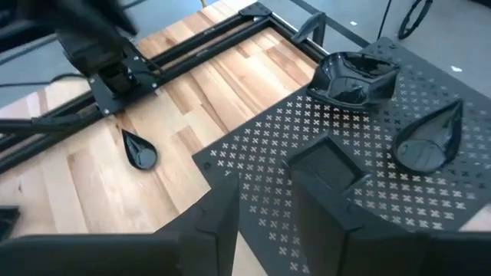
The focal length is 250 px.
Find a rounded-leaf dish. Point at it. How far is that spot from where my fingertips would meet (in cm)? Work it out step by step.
Where the fingertips would meet: at (268, 182), depth ≈ 10.9 cm
Rounded-leaf dish: at (349, 77), depth ≈ 29.7 cm
Ahead = object depth − fingertip depth = 29.7 − 10.9 = 18.8 cm
Right of the fingertips ≈ 11.5 cm
Down from the fingertips ≈ -9.4 cm
Total distance = √(ahead² + right² + down²) = √(18.8² + 11.5² + (-9.4)²) = 24.0 cm
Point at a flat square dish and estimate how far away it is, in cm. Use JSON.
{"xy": [327, 165], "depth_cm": 25.1}
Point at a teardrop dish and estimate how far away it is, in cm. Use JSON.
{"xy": [428, 142], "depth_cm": 24.3}
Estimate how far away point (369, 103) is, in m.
0.27
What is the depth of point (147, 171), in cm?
44.2
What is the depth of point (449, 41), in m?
1.62
